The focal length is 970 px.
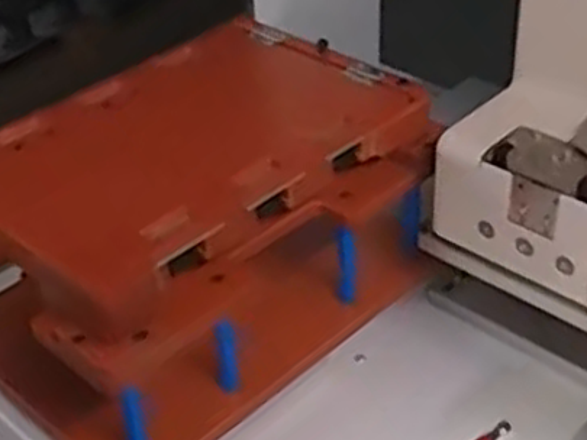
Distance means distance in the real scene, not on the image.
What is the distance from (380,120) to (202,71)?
0.123m

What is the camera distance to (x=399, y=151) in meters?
0.582

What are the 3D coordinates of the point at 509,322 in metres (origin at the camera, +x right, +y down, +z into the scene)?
(0.147, 0.070, 0.664)

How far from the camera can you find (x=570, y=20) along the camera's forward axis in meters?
0.533

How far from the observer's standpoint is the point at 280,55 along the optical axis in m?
0.635

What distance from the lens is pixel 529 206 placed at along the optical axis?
52.2 cm

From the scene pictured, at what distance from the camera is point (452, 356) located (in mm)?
645

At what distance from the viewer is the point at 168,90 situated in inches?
23.62

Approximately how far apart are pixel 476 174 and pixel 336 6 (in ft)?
1.246

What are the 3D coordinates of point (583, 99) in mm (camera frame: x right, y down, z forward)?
(163, -68, 543)

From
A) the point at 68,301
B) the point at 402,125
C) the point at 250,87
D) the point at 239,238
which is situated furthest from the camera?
the point at 250,87

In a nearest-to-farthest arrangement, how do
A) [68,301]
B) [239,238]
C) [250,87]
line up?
[68,301]
[239,238]
[250,87]

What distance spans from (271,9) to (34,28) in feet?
5.365

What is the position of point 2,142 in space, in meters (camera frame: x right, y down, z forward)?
(-0.165, -0.044, 0.551)

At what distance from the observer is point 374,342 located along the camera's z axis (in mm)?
655

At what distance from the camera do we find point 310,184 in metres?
0.532

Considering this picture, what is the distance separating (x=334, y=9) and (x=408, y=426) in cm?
42.4

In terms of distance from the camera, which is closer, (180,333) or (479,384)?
(180,333)

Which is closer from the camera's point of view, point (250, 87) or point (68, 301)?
point (68, 301)

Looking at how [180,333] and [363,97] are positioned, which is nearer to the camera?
[180,333]

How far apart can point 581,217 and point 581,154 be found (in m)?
0.043

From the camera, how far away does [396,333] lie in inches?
26.22

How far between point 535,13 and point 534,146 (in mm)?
81
